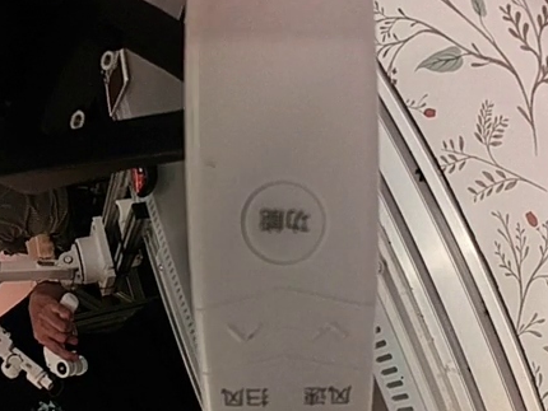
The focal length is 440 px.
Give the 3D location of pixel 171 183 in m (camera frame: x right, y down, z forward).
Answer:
(-0.145, -0.031, 0.604)

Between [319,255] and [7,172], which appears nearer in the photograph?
[319,255]

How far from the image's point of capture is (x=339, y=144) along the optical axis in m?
0.061

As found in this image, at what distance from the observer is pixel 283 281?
0.205 feet

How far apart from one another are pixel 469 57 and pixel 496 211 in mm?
87

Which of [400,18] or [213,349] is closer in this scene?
[213,349]

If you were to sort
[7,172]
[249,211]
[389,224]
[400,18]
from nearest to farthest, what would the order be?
[249,211] < [7,172] < [400,18] < [389,224]

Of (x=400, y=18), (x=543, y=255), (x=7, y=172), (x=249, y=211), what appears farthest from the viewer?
(x=400, y=18)

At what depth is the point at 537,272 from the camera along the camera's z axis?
0.199 m

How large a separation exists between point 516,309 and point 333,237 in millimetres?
201

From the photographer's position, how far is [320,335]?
2.50 inches

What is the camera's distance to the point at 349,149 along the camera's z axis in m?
0.061

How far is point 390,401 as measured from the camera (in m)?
0.298

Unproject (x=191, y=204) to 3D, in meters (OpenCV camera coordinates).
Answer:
(-0.012, 0.000, 0.061)

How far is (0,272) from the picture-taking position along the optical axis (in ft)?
2.592

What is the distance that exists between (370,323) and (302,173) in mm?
25

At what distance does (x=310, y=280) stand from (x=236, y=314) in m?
0.012

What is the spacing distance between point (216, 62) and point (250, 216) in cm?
2.2

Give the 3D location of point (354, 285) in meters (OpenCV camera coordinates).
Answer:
(0.012, 0.012, 0.063)

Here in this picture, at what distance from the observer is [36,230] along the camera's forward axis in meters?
2.289

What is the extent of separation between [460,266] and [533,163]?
0.251 feet

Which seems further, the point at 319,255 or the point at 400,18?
the point at 400,18

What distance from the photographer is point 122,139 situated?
10.0cm
